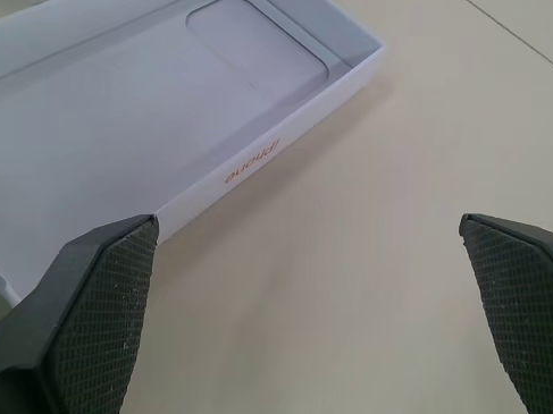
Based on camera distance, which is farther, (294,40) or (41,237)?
(294,40)

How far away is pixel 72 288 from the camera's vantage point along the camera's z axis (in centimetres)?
6.5

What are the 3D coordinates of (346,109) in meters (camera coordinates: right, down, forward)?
(0.036, -0.050, 0.228)

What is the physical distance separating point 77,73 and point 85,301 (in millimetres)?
163

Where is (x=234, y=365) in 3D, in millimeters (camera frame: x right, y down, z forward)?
(-14, 53, 149)

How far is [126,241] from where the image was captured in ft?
0.27

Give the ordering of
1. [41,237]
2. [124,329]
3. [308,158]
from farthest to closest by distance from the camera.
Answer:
1. [308,158]
2. [41,237]
3. [124,329]

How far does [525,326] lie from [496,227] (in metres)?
0.02

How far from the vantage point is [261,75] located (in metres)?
0.23

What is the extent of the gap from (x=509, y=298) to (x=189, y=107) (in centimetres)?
16.0

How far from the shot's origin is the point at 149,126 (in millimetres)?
194

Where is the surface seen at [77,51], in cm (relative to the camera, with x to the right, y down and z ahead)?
(-9.1, -7.1, 20.2)

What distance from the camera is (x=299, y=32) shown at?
243mm

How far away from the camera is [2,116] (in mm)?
179

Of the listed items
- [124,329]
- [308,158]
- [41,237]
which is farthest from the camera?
[308,158]

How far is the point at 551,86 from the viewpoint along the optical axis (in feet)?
0.93

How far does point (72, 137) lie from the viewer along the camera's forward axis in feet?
0.60

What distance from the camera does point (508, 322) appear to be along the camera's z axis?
84mm

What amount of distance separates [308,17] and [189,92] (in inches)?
3.17

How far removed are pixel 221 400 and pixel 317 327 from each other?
0.139 feet

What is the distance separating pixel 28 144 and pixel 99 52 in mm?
57

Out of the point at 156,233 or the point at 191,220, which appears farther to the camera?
the point at 191,220

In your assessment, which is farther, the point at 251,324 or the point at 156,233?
the point at 251,324
